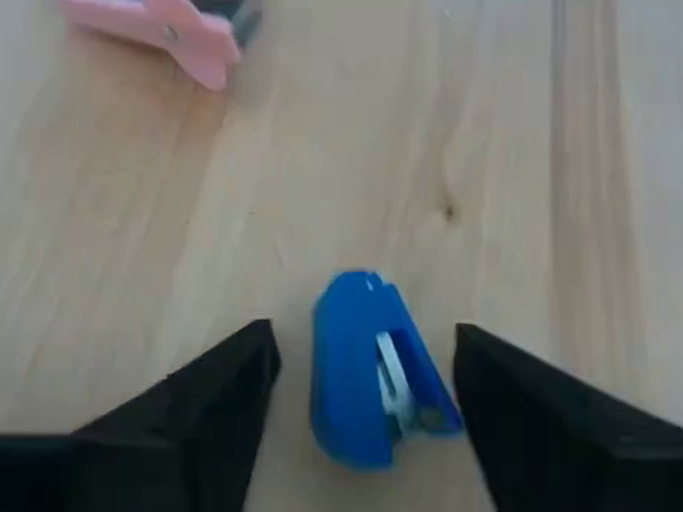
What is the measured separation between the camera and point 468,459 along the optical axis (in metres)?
0.095

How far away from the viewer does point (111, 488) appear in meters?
0.040

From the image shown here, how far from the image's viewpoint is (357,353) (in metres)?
0.093

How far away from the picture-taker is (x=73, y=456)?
0.112 feet

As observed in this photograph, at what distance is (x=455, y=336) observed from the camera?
9.7 centimetres

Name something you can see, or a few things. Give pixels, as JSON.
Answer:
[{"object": "stapler", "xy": [368, 372]}]

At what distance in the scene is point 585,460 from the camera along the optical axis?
63 mm
